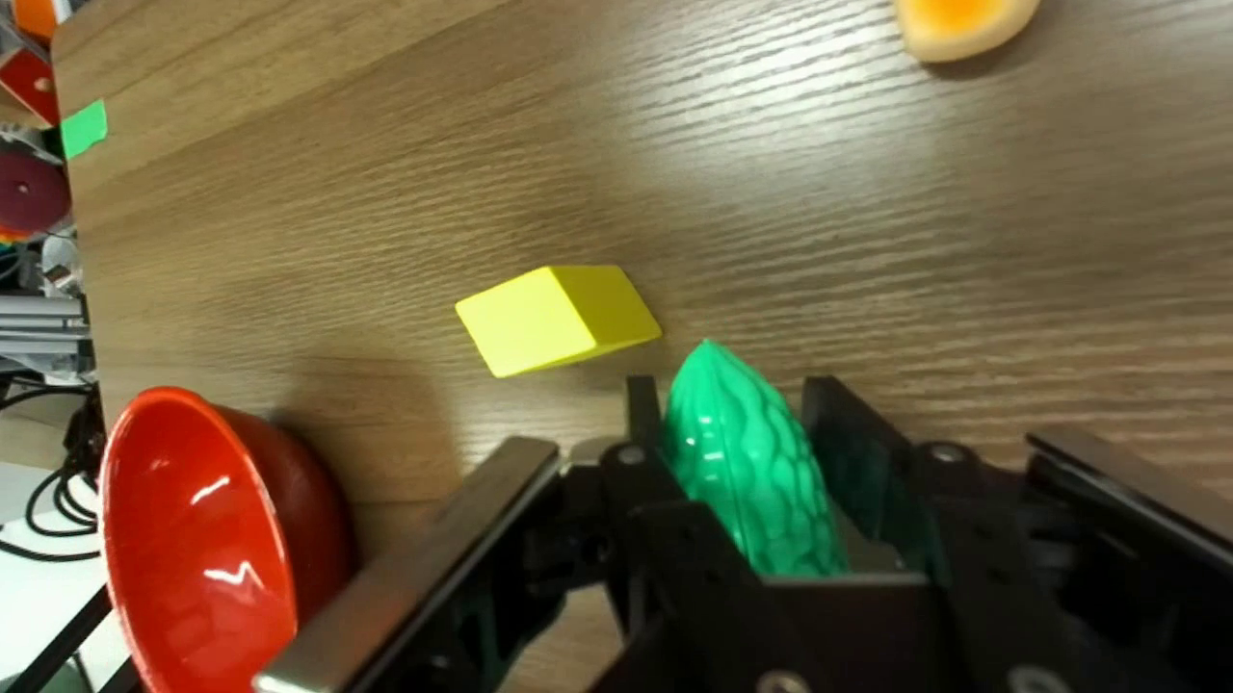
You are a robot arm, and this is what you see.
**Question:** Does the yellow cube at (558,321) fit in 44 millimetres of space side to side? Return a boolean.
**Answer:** True

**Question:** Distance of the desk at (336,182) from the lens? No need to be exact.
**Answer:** I'd say 311 millimetres.

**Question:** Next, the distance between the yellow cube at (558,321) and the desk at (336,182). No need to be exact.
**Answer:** The distance is about 166 millimetres.

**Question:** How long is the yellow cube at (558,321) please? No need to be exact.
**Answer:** Maybe 56 millimetres.

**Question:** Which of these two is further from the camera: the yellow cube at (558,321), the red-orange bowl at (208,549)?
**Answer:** The red-orange bowl, it's more distant.

